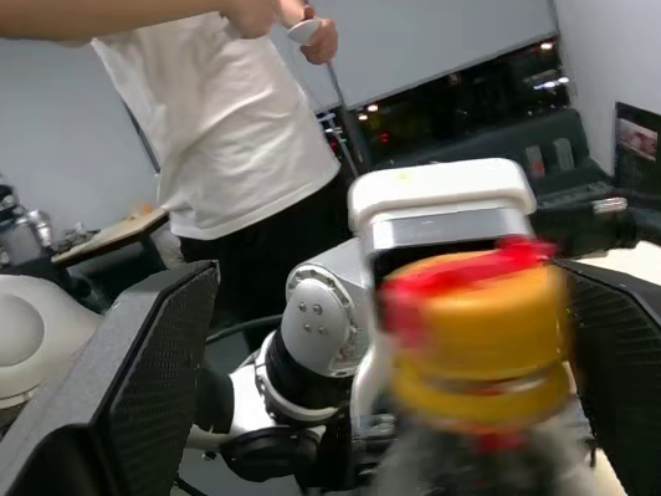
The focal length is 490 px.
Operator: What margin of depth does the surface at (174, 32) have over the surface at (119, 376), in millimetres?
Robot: The surface at (174, 32) is farther by 689 mm.
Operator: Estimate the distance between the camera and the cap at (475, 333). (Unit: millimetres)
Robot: 77 mm, roughly.
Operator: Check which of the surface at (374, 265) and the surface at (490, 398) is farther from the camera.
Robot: That's the surface at (374, 265).
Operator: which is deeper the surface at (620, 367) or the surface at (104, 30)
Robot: Looks like the surface at (104, 30).
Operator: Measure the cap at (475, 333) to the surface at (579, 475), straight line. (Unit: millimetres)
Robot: My estimate is 49 mm.
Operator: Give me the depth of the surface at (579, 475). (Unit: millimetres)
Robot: It's 101 mm away.
